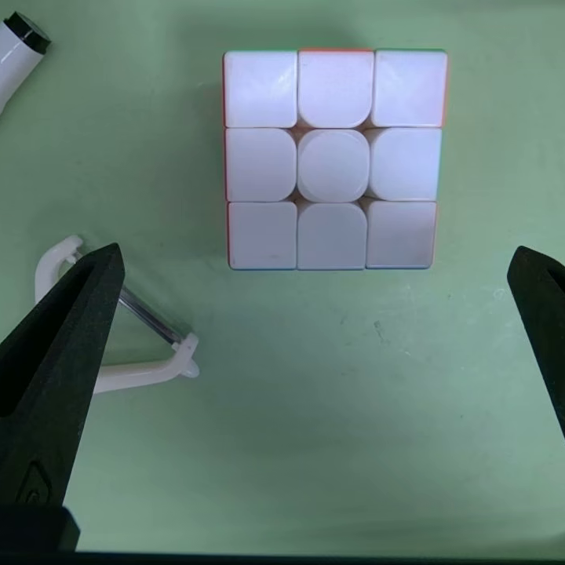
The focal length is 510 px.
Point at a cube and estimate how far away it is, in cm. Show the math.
Position in the image: (332, 156)
Opposite edges: (333, 129), (333, 202)
Size in pixels = 202 − 129 = 73 px
True size ≈ 1.9 cm
Depth = focal length × true size / size in pixels = 510 × 1.9 / 73 = 13.3 cm
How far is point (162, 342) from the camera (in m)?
0.201
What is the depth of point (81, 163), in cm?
18.4
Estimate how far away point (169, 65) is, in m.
0.176
